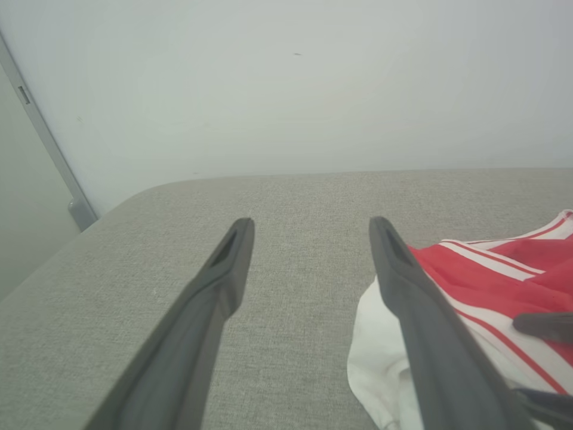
Going by depth from the camera, is the spot at pixel (260, 378) the nearer one relative to the spot at pixel (206, 233)?
yep
Which one is less deep in the scene, the spot at pixel (130, 406) or the spot at pixel (297, 374)?
spot at pixel (130, 406)
Estimate how far from the lens the spot at pixel (172, 281) is. Give it in cm. Leave out the unit.
28.5
I'd like the distance from the camera to the spot at pixel (440, 356). Give it in cm. Leave out the unit.
5.8
How far off is the spot at pixel (350, 192) from whoever took this picture (cm)? Leave out the unit.
37.4
Could you work out the distance between the spot at pixel (440, 356) and the spot at pixel (350, 192) (cm)? Leave out the unit.
32.5
